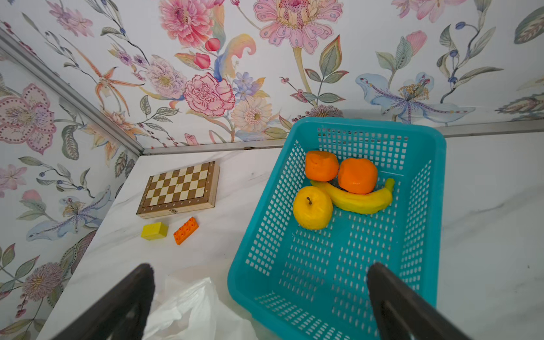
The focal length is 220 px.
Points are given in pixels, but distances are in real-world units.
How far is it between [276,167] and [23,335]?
2.635 feet

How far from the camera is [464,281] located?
0.357 m

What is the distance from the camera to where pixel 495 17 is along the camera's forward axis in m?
0.335

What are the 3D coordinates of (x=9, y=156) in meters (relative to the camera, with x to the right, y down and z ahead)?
(-0.690, -0.033, 0.526)

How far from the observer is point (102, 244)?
0.637 meters

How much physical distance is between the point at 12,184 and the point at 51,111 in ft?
0.684

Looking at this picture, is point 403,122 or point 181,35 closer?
point 181,35

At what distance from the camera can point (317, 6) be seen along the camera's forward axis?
0.357 meters

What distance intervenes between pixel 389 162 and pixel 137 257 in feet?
2.113

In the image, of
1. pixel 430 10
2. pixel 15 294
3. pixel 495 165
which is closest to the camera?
pixel 430 10

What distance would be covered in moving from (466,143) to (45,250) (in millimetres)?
1078

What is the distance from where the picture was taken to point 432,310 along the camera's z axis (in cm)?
7.3

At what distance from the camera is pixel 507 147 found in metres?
0.425

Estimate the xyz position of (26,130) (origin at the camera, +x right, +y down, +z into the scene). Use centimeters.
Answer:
(-67.9, -10.2, 55.2)

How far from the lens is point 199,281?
274 mm

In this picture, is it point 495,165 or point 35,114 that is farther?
point 35,114

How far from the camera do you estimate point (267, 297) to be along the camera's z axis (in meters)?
0.387
